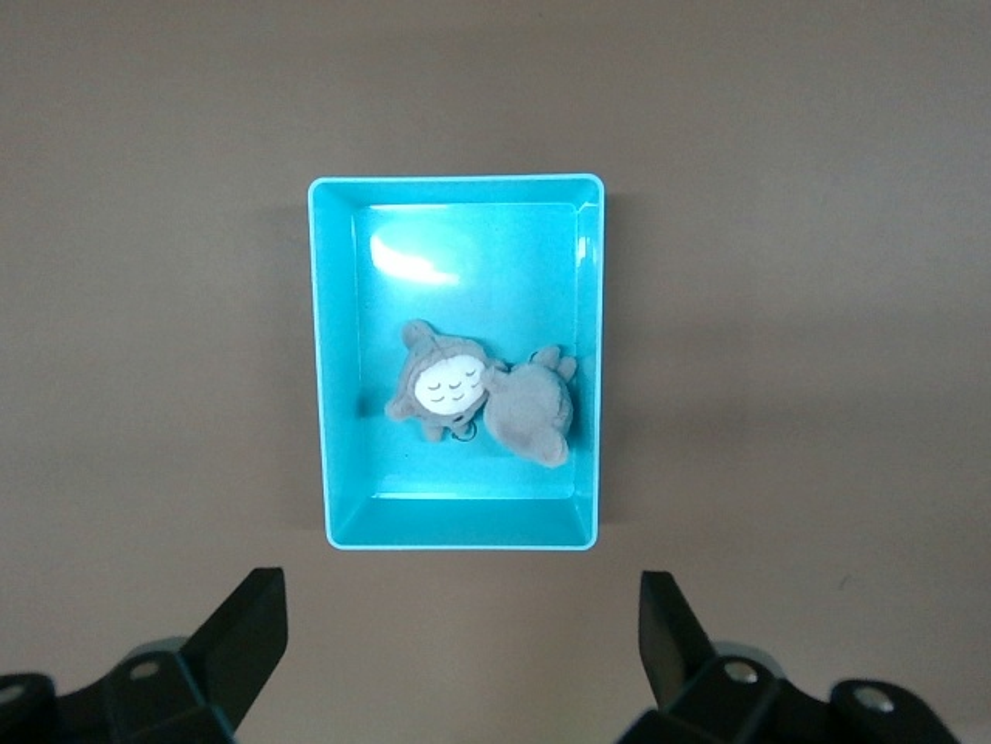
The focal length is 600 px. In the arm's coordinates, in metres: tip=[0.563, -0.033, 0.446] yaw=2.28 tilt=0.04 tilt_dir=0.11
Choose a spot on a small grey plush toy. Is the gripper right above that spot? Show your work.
Small grey plush toy: at (528, 409)
Going straight down, the gripper lands at: (499, 395)
Gap right in the picture ≈ 0.027 m
Gap up in the picture ≈ -0.011 m
Picture right, in the arm's axes = (cos(yaw), sin(yaw)) = (cos(2.28), sin(2.28)) = (-0.651, 0.759)
Picture up, in the arm's axes = (-sin(yaw), cos(yaw)) = (-0.759, -0.651)
Move = gap right × picture right + gap up × picture up = 0.027 × (-0.651, 0.759) + (-0.011) × (-0.759, -0.651) = (-0.009, 0.028) m
Goal = tip + move = (0.563, -0.033) + (-0.009, 0.028) = (0.554, -0.005) m
Length of the move = √((-0.009)² + 0.028²) = 0.029 m
Lined up (within 0.02 m)? 0.029 ≥ 0.02, so no
